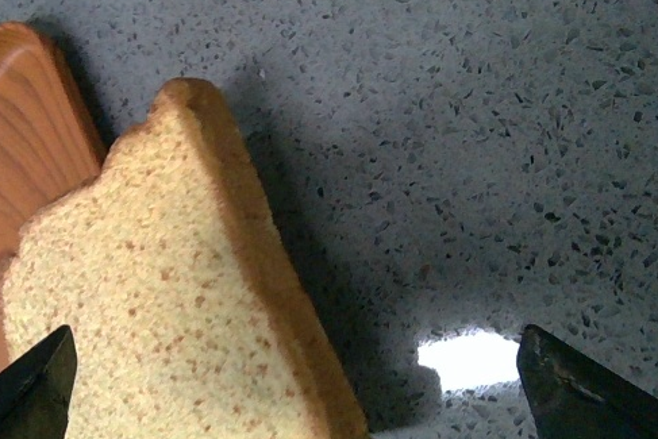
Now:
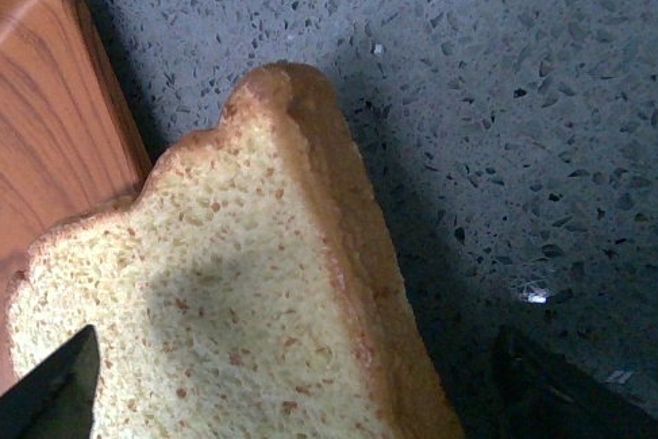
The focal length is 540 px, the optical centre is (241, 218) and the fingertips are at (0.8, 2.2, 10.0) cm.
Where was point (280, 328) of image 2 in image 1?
[190, 246]
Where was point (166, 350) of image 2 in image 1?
[120, 281]
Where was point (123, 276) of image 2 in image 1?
[90, 234]
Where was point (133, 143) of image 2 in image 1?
[98, 152]
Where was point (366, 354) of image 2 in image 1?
[240, 251]
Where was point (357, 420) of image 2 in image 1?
[238, 297]
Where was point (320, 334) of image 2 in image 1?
[214, 243]
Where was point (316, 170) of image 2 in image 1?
[206, 140]
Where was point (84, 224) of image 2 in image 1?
[61, 202]
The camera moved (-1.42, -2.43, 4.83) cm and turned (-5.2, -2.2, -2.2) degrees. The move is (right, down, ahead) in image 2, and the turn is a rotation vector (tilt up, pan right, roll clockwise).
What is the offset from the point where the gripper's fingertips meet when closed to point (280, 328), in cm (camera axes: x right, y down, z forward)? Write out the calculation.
Same point in image 1: (190, 246)
Lens distortion: small
Without the rotation = (190, 246) rotated by (5.2, 2.2, 2.2) degrees = (211, 195)
Parallax in y = 195 - 328 = -133 px
Pixels from centre = 195 - 218 = -23 px
Depth = (focal length * move down - pixels from centre * move ahead) / parallax = (540 * (-2.43) - (-23) * 4.83) / (-133) = (-1312.2 - (-111.09)) / (-133) = -1201.11 / (-133) = 9.0 cm
Right of the camera = (x - centre x) * depth / focal length = (280 - 241) * 9.0 / 540 = 0.7 cm
Down from the camera = (y - centre y) * depth / focal length = (328 - 218) * 9.0 / 540 = 1.8 cm
Offset = (right, down, depth) - fingertips = (0.7, 1.8, 9.0) - (0.8, 2.2, 10.0) = (-0.1, -0.4, -1.0) cm
If I closed now, would that point be between the fingertips? yes
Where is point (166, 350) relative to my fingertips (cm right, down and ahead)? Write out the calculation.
Same point in image 1: (120, 281)
Lens distortion: small
Without the rotation = (120, 281) rotated by (5.2, 2.2, 2.2) degrees = (141, 227)
Parallax in y = 227 - 350 = -123 px
Pixels from centre = 227 - 218 = 9 px
Depth = (focal length * move down - pixels from centre * move ahead) / parallax = (540 * (-2.43) - 9 * 4.83) / (-123) = (-1312.2 - 43.47) / (-123) = -1355.67 / (-123) = 11.0 cm
Right of the camera = (x - centre x) * depth / focal length = (166 - 241) * 11.0 / 540 = -1.5 cm
Down from the camera = (y - centre y) * depth / focal length = (350 - 218) * 11.0 / 540 = 2.7 cm
Offset = (right, down, depth) - fingertips = (-1.5, 2.7, 11.0) - (0.8, 2.2, 10.0) = (-2.3, 0.5, 1.0) cm
If I closed now, would that point be between the fingertips? maybe
